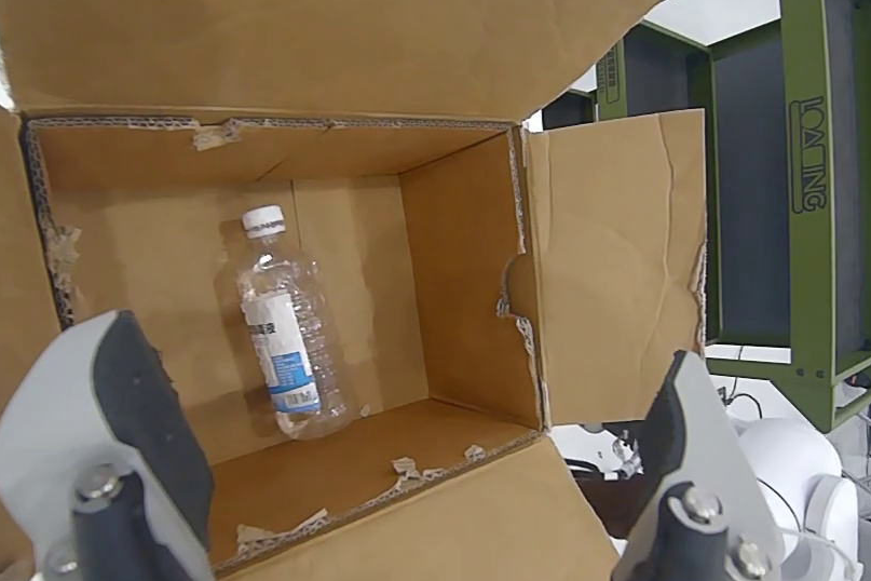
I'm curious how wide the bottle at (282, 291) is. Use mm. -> Around 60 millimetres.
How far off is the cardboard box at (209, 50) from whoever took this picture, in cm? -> Around 21 centimetres.
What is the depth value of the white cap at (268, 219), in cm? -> Around 39 centimetres.
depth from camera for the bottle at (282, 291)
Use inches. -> Around 15 inches.
